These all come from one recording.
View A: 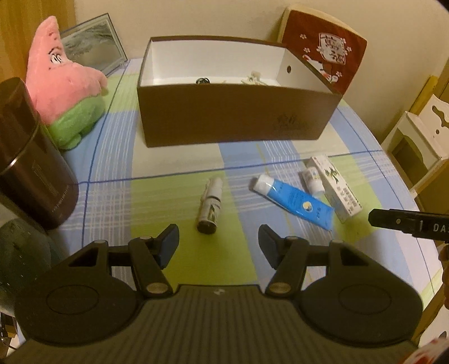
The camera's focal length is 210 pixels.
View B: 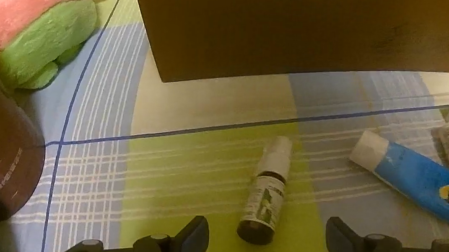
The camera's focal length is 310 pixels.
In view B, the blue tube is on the right.
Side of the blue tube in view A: right.
